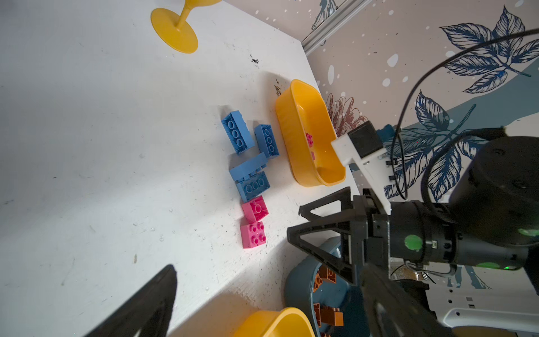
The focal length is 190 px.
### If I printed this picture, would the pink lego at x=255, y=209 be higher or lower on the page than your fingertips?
higher

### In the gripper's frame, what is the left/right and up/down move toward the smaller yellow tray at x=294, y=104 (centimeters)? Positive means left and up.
-6.1, 1.3

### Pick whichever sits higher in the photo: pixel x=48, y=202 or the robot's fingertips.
pixel x=48, y=202

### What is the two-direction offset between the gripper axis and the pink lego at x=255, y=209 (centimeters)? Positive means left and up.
1.8, -10.7

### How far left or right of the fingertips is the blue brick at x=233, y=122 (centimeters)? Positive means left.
5.6

